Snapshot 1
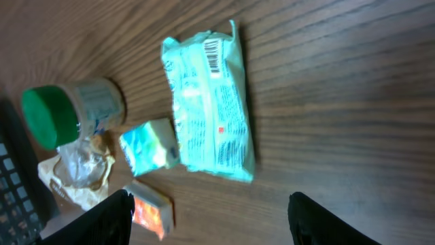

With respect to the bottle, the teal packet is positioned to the right in the frame.
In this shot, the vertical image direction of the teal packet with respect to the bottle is up.
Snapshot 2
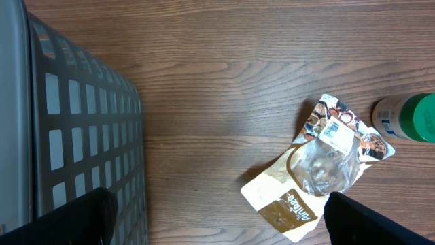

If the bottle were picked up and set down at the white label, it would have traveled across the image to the left.
